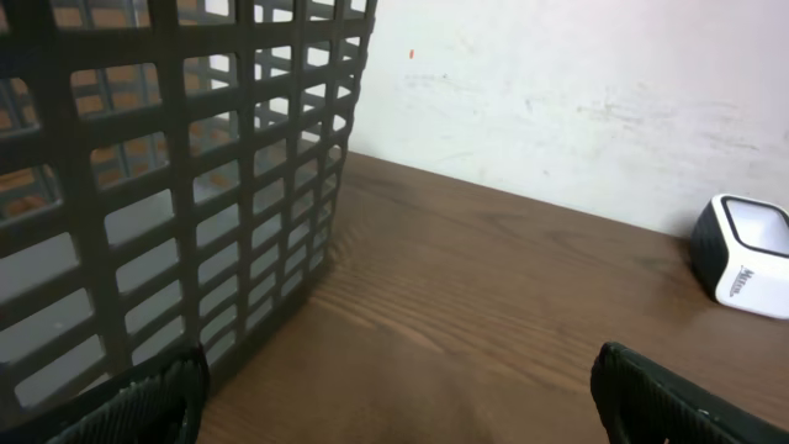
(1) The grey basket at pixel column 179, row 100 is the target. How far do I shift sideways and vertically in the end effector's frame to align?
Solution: The alignment correction needed for the grey basket at pixel column 179, row 100 in the gripper's frame is 7.5cm left and 4.9cm up.
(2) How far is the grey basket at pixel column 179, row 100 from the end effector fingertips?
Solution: The distance separating the grey basket from the fingertips is 11.5cm.
